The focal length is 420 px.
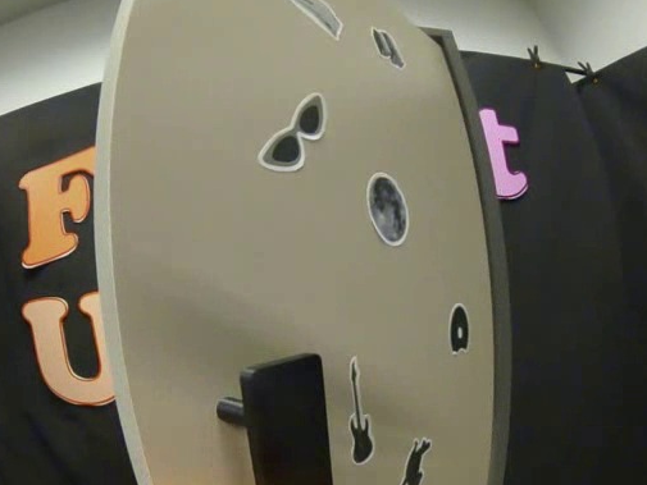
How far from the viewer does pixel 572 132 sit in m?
1.112

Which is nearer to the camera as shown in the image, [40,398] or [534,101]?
[40,398]

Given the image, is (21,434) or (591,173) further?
(591,173)

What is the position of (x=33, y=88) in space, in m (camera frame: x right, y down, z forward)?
(-0.894, -0.639, 1.034)

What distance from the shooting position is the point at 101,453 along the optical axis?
80.4cm

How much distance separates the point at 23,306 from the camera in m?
0.859

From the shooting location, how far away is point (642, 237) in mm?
982

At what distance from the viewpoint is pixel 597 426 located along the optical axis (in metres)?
0.938

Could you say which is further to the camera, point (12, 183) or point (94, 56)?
point (94, 56)

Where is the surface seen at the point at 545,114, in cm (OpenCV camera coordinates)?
(67.2, -49.3, 112.4)

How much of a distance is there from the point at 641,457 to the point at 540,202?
0.947 meters

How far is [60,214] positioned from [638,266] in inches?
62.28

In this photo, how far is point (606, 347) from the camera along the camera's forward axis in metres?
0.984

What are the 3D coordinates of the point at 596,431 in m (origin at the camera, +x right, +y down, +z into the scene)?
(0.833, 0.585, 0.934)

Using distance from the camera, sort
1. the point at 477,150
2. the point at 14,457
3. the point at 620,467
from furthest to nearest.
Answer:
the point at 620,467 > the point at 14,457 > the point at 477,150

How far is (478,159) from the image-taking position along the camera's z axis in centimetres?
41.3

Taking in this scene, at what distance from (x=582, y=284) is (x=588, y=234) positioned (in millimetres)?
170

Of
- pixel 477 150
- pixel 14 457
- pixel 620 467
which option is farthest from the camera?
pixel 620 467

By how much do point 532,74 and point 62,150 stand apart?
1.403m

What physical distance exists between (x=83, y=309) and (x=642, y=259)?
1513mm

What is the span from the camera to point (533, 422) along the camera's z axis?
93.9 cm

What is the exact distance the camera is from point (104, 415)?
2.705 ft

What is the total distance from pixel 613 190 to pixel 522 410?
0.810 m
